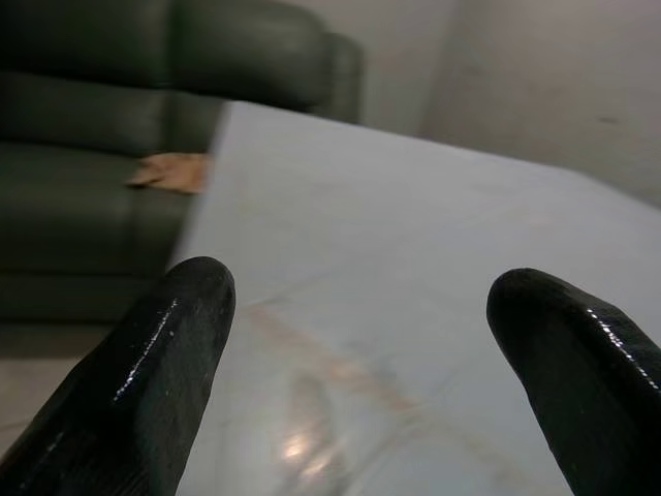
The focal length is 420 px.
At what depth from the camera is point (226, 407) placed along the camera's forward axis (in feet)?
0.585

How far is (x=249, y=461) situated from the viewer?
160 mm

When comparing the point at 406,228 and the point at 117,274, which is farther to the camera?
the point at 117,274

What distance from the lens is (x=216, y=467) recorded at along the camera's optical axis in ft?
0.507

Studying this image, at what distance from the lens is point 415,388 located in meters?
0.214

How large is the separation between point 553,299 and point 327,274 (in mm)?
221

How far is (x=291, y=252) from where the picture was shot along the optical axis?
1.023ft

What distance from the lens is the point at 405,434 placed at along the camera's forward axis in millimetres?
187

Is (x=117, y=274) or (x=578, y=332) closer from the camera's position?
(x=578, y=332)

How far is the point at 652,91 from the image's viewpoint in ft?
2.730

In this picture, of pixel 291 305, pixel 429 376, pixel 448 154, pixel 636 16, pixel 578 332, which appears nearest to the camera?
pixel 578 332

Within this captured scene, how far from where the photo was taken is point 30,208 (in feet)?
2.637

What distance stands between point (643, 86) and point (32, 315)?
54.50 inches

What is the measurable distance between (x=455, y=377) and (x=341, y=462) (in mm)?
88

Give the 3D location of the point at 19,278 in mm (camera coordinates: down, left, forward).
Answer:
(60, 644, 843)

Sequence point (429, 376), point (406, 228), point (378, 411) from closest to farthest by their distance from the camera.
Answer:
point (378, 411), point (429, 376), point (406, 228)

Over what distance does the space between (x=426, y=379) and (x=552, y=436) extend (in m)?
0.147

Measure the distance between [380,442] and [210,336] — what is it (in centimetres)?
12.6

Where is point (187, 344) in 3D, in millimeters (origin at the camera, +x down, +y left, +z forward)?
(17, 25, 73)

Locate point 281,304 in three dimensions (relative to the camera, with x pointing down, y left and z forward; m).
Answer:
(0.034, 0.031, 0.253)

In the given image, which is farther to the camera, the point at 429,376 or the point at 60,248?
the point at 60,248

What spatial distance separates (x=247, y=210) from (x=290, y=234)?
0.165 feet

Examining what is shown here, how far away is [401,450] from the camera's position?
0.591 feet
